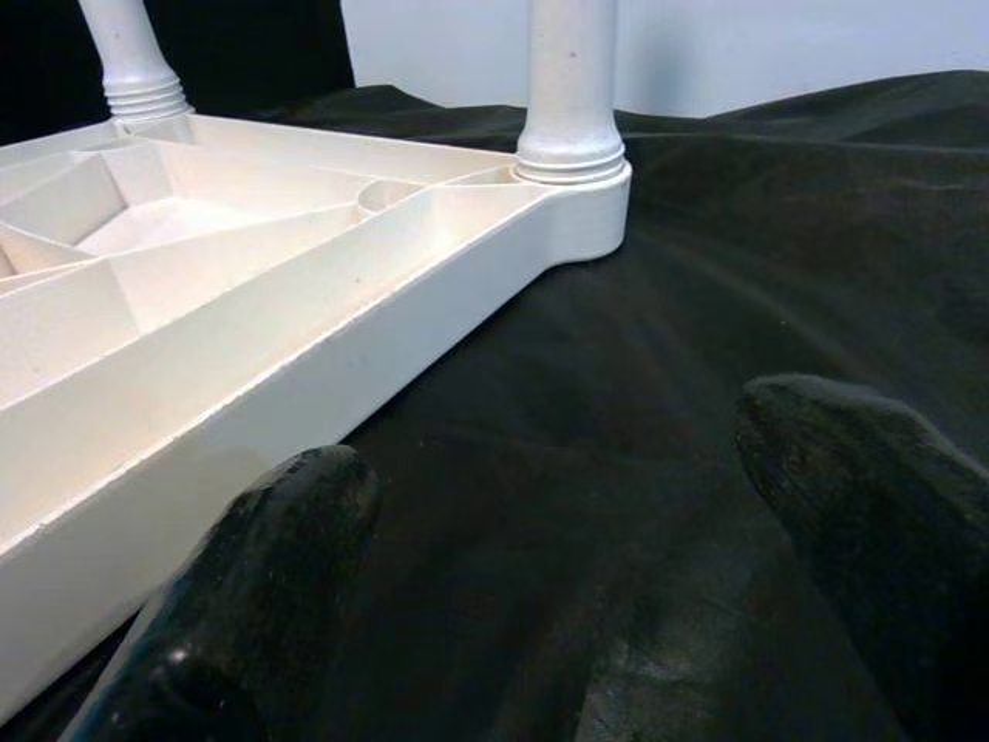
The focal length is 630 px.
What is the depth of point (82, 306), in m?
0.23
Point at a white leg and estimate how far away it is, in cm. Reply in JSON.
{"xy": [142, 88], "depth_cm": 39.3}
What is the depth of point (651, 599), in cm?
14.4
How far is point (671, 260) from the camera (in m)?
0.29
